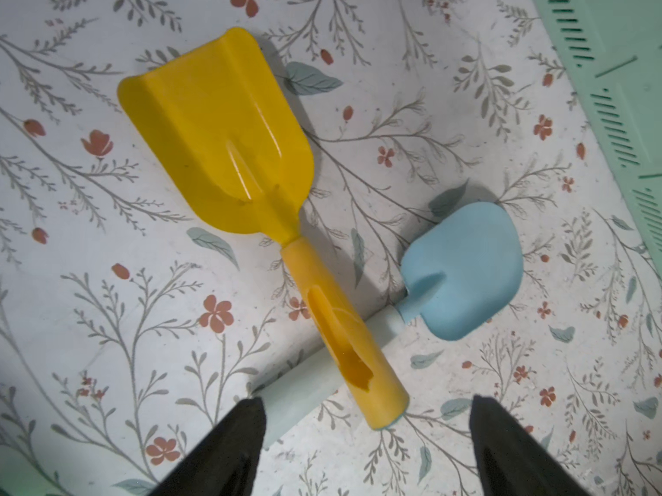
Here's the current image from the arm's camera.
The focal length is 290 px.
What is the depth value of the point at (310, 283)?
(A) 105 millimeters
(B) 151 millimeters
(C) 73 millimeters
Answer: B
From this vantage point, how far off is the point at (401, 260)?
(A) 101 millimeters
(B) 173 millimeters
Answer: B
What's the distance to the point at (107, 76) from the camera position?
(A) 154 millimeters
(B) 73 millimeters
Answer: A
